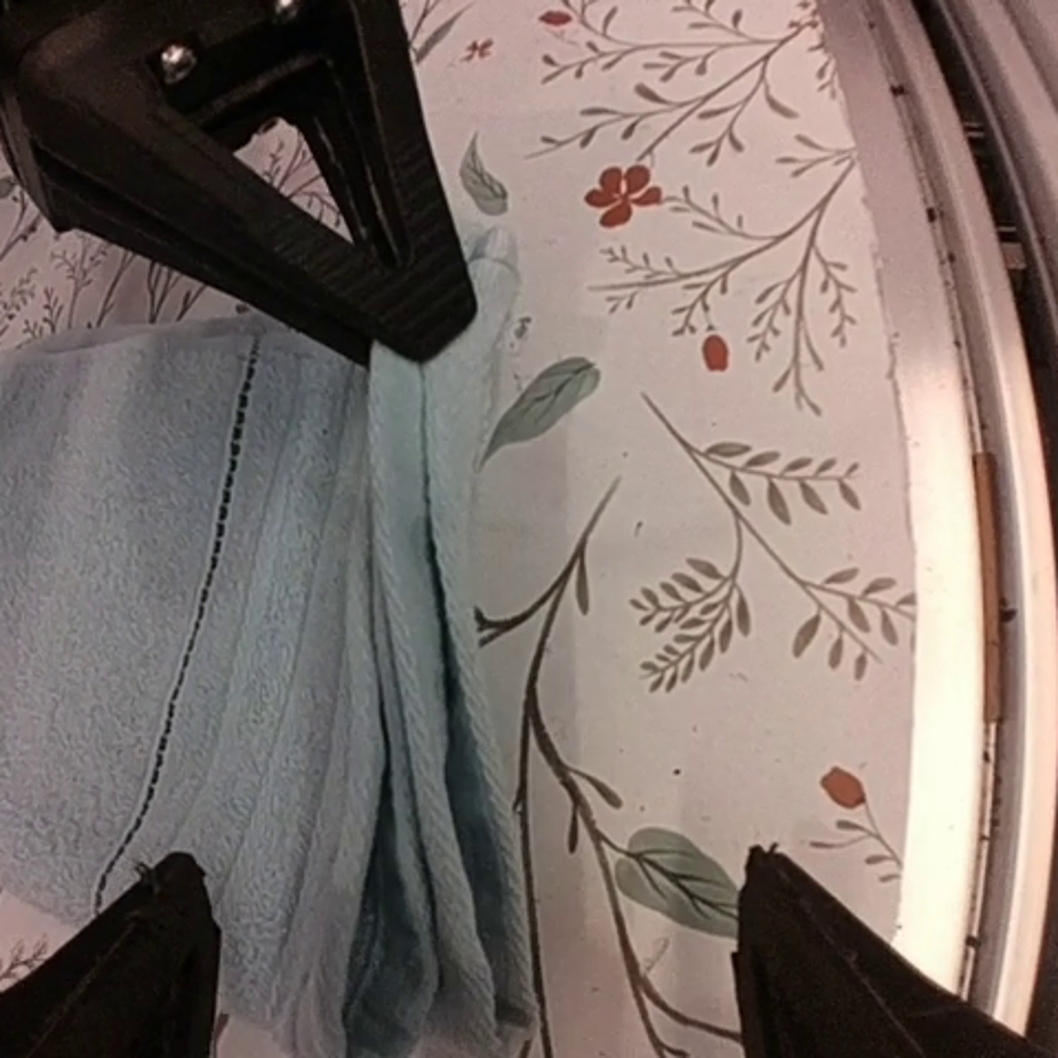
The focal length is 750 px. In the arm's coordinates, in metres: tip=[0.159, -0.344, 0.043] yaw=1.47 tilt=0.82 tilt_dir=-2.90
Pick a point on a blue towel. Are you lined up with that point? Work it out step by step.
Blue towel: at (153, 600)
Going straight down, the gripper lands at: (547, 861)
Offset right in the picture ≈ -0.100 m
Offset up in the picture ≈ 0.055 m
Picture right, in the arm's axes = (cos(yaw), sin(yaw)) = (cos(1.47), sin(1.47)) = (0.101, 0.995)
Picture up, in the arm's axes = (-sin(yaw), cos(yaw)) = (-0.995, 0.101)
Move = offset right × picture right + offset up × picture up = -0.100 × (0.101, 0.995) + 0.055 × (-0.995, 0.101) = (-0.065, -0.094) m
Goal = tip + move = (0.159, -0.344) + (-0.065, -0.094) = (0.094, -0.438) m
Distance to move = √((-0.065)² + (-0.094)²) = 0.114 m
Lined up (within 0.02 m)? 0.114 ≥ 0.02, so no
